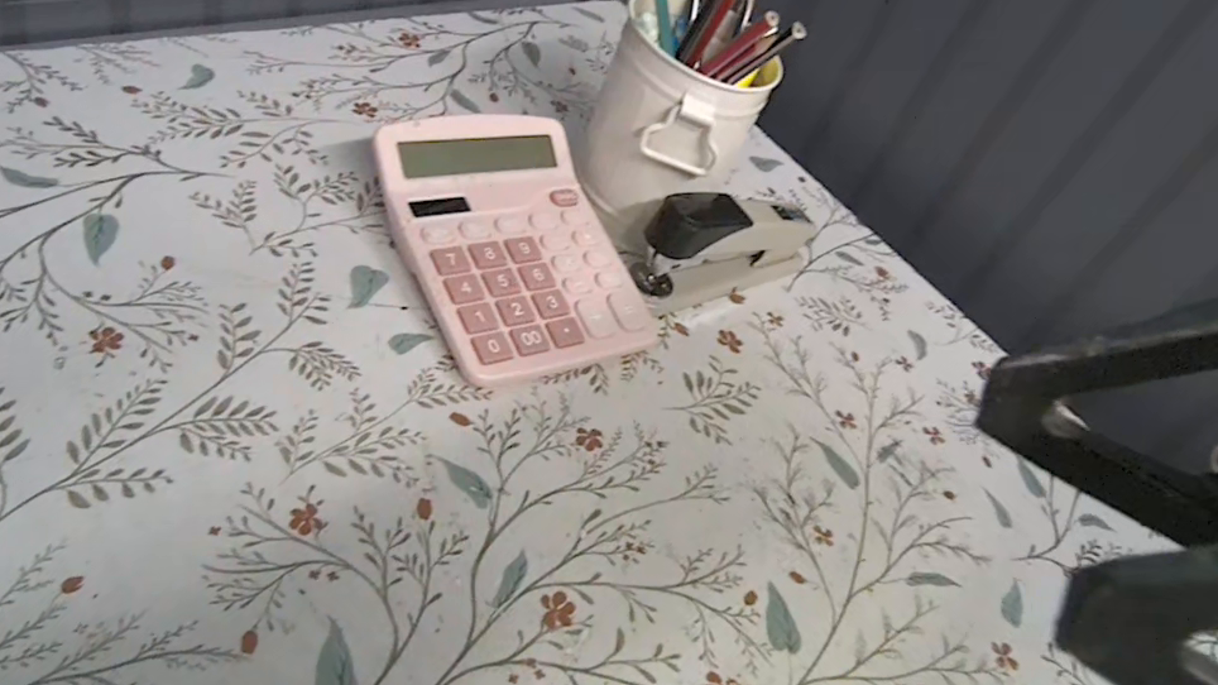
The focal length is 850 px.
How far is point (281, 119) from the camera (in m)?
0.483
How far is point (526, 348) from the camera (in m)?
0.418
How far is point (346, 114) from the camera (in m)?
0.506
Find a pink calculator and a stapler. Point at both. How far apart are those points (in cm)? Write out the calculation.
Pink calculator: pixel (516, 266), depth ≈ 44.4 cm
Stapler: pixel (727, 244), depth ≈ 48.9 cm
Difference in the image plane ≈ 11.8 cm
Depth difference = 48.9 - 44.4 = 4.5 cm
Straight-line distance = √(difference in the image plane² + depth difference²) = √(11.8² + 4.5²) = 12.6 cm
